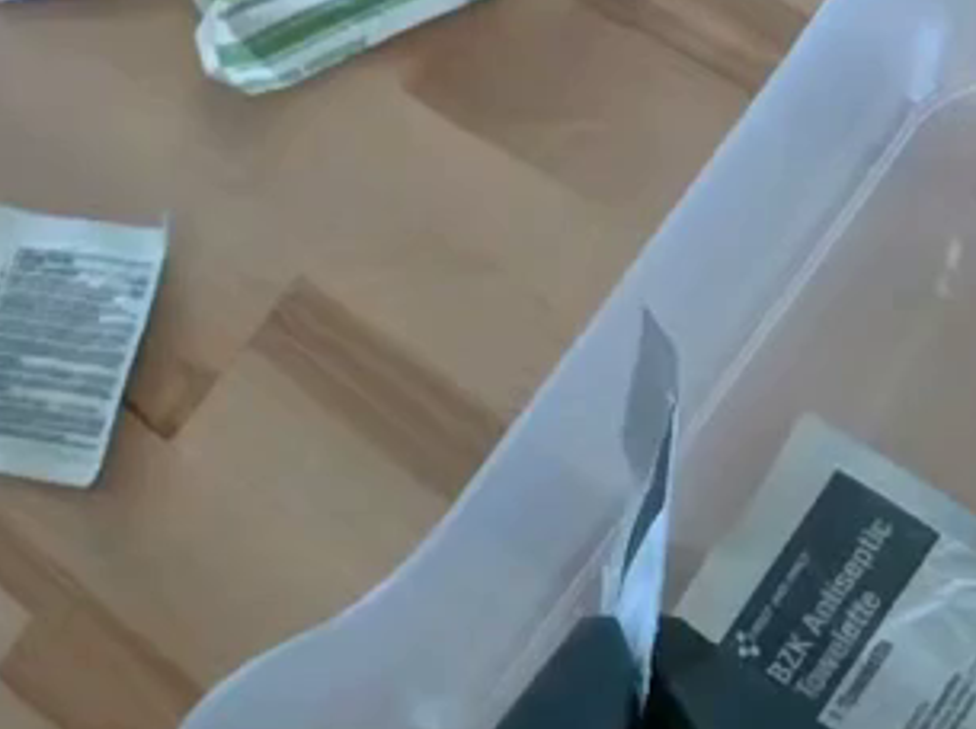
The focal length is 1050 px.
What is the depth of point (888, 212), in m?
0.192
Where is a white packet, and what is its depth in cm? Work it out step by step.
Location: (65, 273)
Edges: (4, 471), (77, 222)
Size in the image = √((77 − 4)² + (471 − 222)²) = 259 px
Actual size ≈ 5.5 cm
Depth = focal length × actual size ÷ size in the image = 1050 × 5.5 ÷ 259 = 22.3 cm
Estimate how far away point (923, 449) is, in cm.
18.2
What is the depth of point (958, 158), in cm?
19.2
